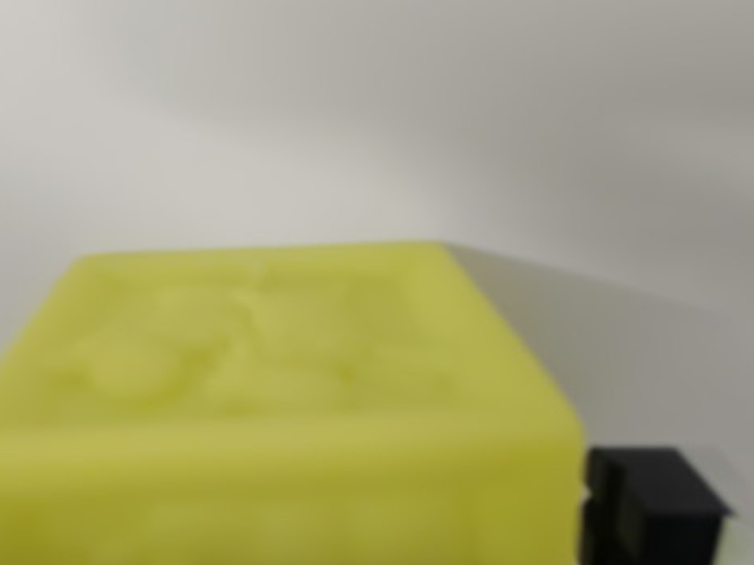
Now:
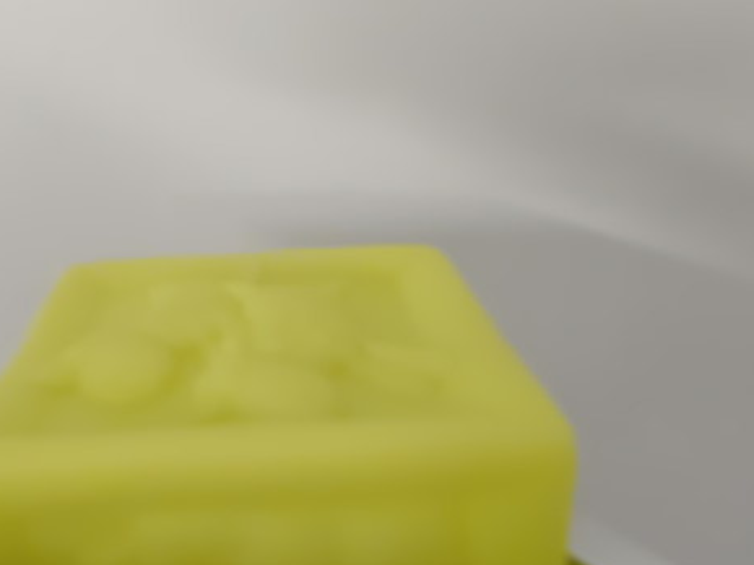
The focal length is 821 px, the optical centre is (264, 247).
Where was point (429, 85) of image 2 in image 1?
[498, 112]
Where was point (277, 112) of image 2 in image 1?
[286, 150]
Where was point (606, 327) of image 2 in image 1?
[730, 435]
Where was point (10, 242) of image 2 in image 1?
out of view
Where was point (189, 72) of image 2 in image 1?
[164, 95]
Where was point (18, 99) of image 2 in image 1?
out of view
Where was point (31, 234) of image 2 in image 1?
out of view
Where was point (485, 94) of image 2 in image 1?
[574, 126]
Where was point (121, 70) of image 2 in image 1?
[69, 93]
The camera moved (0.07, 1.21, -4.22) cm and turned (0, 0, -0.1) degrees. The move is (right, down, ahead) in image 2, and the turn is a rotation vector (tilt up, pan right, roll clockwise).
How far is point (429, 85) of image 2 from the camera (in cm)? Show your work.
In image 1: (498, 112)
Lens distortion: small
Without the rotation = (498, 112) rotated by (0, 0, 0.1) degrees = (498, 112)
Disparity in x = 498 - 429 = 69 px
Pixels from centre = 498 - 264 = 234 px
Depth = (focal length × move right - pixels from centre × move ahead) / disparity = (821 × 0.07 - 234 × (-4.22)) / 69 = (57.47 - (-987.48)) / 69 = 1044.95 / 69 = 15.1 cm
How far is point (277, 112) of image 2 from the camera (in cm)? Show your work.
In image 1: (286, 150)
Lens distortion: small
Without the rotation = (286, 150) rotated by (0, 0, 0.1) degrees = (286, 150)
Disparity in y = 150 - 112 = 38 px
Pixels from centre = 150 - 247 = -97 px
Depth = (focal length × move down - pixels from centre × move ahead) / disparity = (821 × 1.21 - (-97) × (-4.22)) / 38 = (993.41 - 409.34) / 38 = 584.07 / 38 = 15.4 cm
